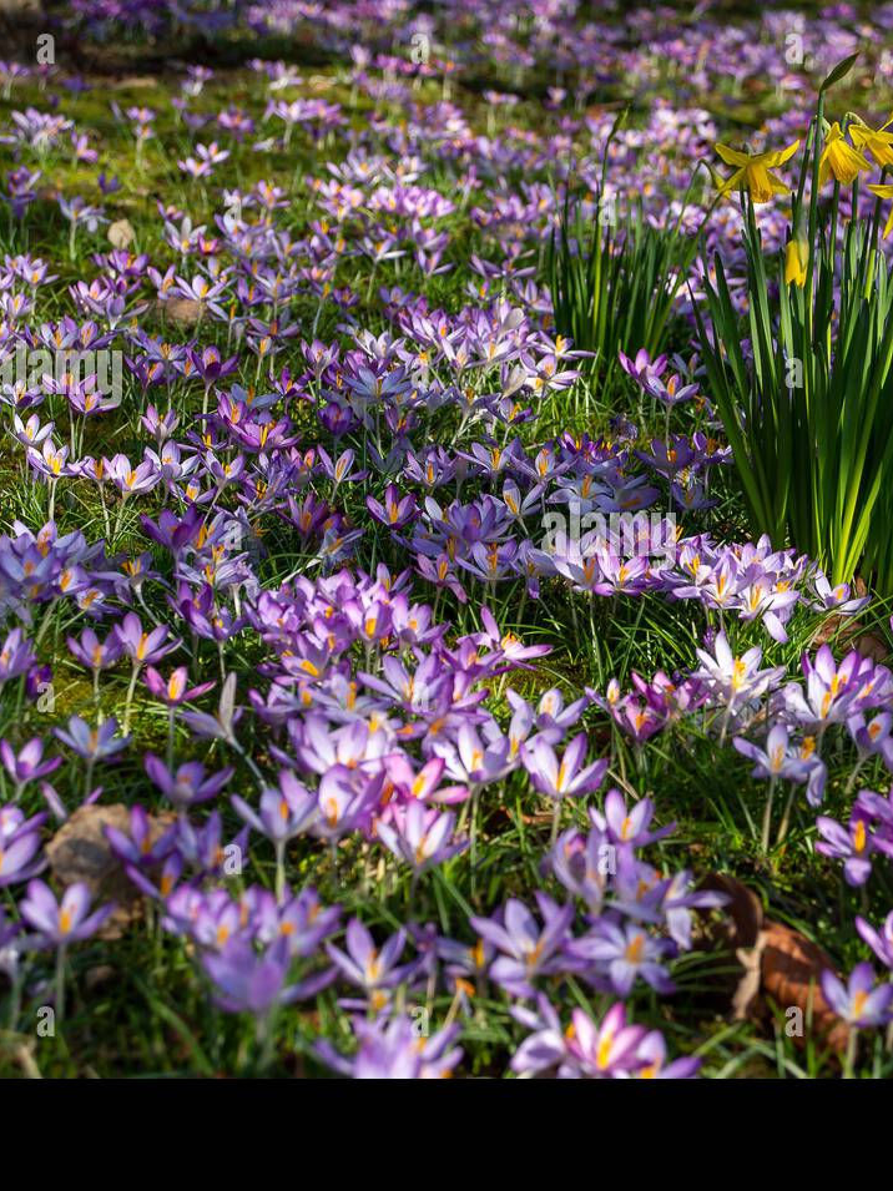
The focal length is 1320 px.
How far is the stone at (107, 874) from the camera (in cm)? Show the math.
Edges: (150, 818), (116, 937)
Real size ≈ 16.7 cm
Size in pixels = √((150 - 116)² + (937 - 818)²) = 124 px
Distance from the camera = focal length · real size / size in pixels = 1320 · 16.7 / 124 = 177.8 cm
